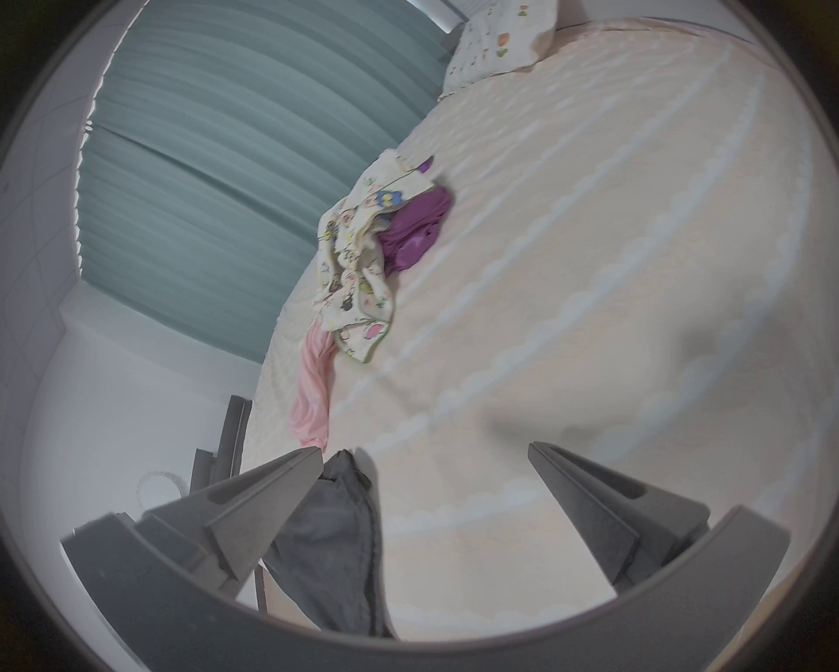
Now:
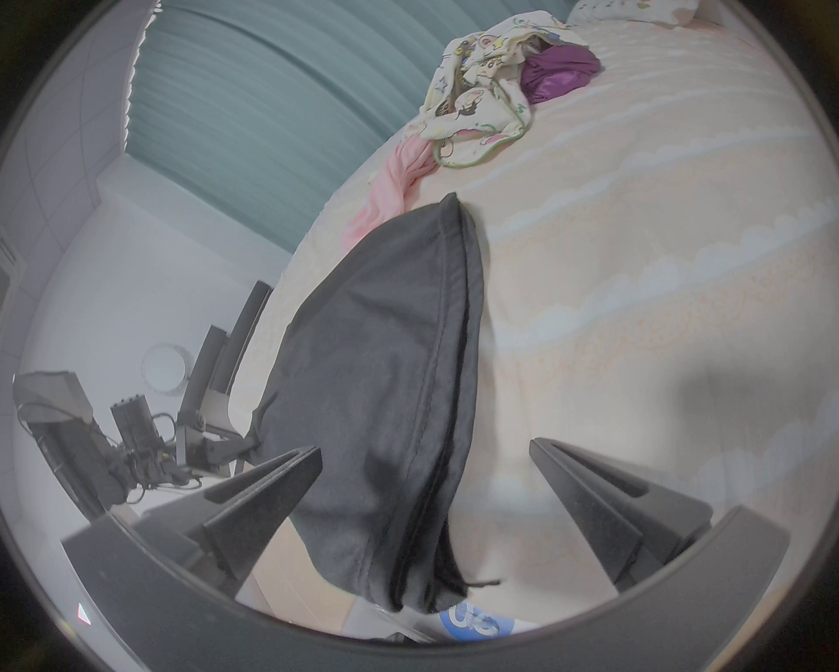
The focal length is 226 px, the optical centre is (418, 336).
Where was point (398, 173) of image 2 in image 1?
[313, 365]
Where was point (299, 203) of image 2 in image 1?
[252, 315]
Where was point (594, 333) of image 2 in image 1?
[414, 538]
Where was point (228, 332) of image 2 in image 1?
[214, 453]
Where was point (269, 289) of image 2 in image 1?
[244, 402]
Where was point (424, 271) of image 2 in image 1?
[340, 484]
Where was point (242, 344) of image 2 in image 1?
[231, 462]
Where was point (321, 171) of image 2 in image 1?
[266, 283]
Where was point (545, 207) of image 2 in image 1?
[395, 438]
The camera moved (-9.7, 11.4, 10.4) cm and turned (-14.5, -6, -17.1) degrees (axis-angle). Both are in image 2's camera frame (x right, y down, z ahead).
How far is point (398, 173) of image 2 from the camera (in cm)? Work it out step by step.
In image 1: (313, 365)
Lens distortion: too large to triangulate
Depth by eye ≈ 24.5 cm
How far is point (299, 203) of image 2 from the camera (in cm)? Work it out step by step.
In image 1: (252, 315)
Lens distortion: too large to triangulate
Depth by eye ≈ 171.9 cm
